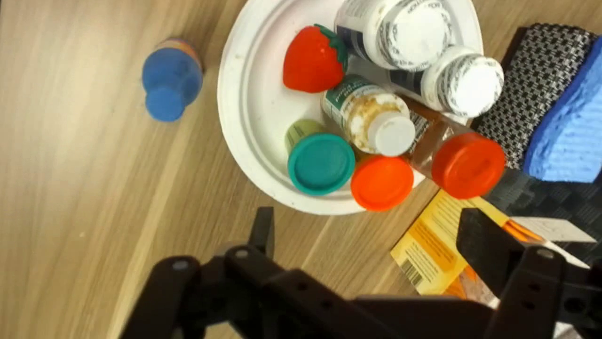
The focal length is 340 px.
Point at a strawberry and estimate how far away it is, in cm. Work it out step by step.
Position in the image: (316, 53)
Endpoints: (309, 92), (323, 27)
Apparent size = √((323 - 309)² + (92 - 27)²) = 66 px
True size ≈ 4.4 cm
Distance = focal length × true size / apparent size = 340 × 4.4 / 66 = 22.7 cm
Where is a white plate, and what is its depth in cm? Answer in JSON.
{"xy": [262, 107], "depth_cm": 27.8}
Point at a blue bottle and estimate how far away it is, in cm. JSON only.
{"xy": [172, 71], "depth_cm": 17.7}
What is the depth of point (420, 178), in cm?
33.5
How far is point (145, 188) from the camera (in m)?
0.29
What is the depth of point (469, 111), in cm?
22.6
